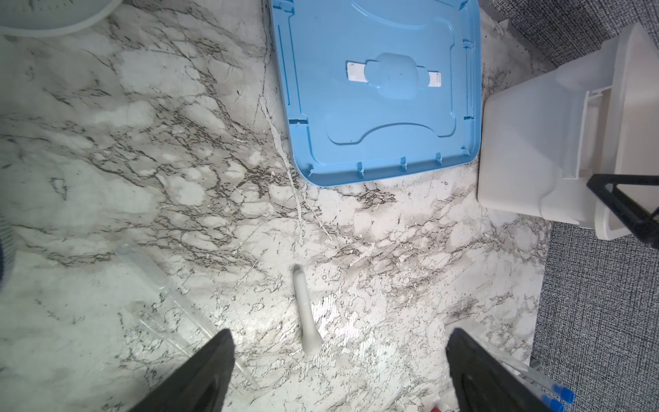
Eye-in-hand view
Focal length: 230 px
Which of the blue lid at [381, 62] or the white pestle has the larger y coordinate if y increases downward in the image?
Answer:
The white pestle.
Which half of the frame is the worse place to drop a tool that must not touch the part of the white bin at [573, 125], right or left?
Answer:
Right.
